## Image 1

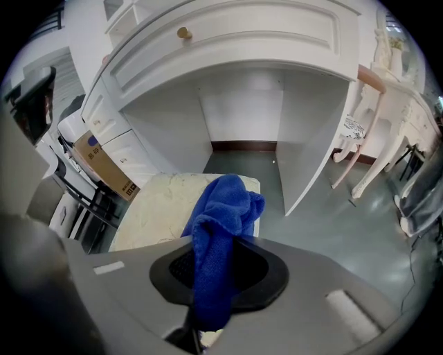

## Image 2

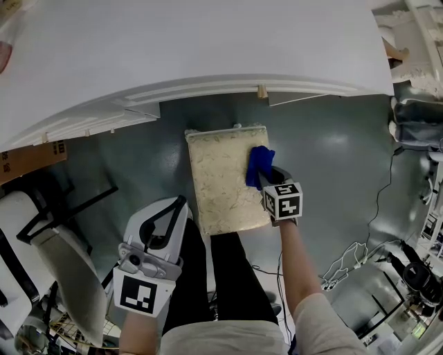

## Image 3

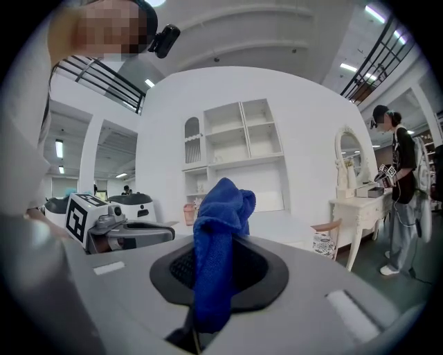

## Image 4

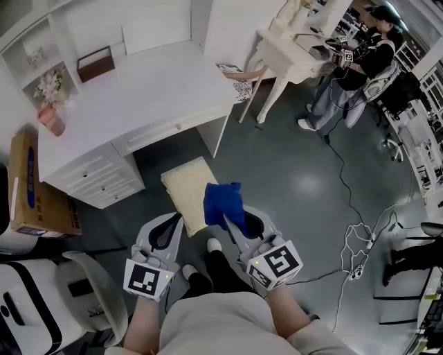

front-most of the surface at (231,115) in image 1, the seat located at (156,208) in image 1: seat located at (156,208) in image 1
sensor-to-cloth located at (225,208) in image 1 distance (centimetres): 9.7
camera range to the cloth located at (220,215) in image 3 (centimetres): 9.2
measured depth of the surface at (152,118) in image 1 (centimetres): 34.9
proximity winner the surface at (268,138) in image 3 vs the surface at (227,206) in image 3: surface at (227,206) in image 3
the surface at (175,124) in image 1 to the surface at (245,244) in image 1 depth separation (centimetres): 41.1
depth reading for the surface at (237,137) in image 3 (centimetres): 110.4
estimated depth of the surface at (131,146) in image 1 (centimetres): 33.7
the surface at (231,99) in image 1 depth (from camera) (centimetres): 63.6
